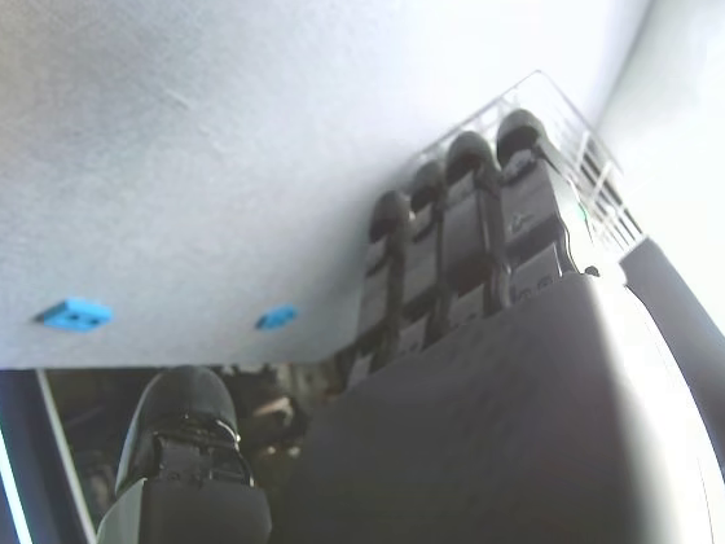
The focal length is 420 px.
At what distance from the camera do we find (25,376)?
0.610 meters

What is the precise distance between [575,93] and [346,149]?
0.252m

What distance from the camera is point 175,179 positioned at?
0.269 meters

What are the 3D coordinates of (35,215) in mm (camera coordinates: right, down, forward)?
(-174, -30, 244)

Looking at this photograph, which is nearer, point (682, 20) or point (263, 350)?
point (682, 20)

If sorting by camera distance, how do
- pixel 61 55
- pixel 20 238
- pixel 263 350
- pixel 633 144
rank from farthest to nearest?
pixel 263 350
pixel 633 144
pixel 20 238
pixel 61 55

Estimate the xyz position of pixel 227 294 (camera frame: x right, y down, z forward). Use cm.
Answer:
(-13.6, 2.3, 44.7)

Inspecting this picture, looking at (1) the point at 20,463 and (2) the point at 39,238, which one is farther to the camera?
(1) the point at 20,463

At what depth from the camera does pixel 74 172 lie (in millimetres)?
232

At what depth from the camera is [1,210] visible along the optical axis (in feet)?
0.761

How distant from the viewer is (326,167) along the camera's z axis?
32.9 centimetres

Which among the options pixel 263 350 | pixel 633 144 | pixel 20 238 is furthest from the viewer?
pixel 263 350

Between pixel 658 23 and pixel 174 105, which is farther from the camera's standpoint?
pixel 658 23

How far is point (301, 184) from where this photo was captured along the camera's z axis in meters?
0.333

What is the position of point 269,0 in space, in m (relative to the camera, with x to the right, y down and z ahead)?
(-0.041, -0.120, 0.196)

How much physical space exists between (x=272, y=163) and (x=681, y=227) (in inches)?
19.24

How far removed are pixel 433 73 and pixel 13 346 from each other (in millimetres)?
369

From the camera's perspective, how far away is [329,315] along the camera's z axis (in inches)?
26.95

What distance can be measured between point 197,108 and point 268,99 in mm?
38

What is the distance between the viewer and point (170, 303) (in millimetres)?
404

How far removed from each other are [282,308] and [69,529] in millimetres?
382

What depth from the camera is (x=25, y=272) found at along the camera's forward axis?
280 mm

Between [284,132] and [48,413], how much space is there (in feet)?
1.897
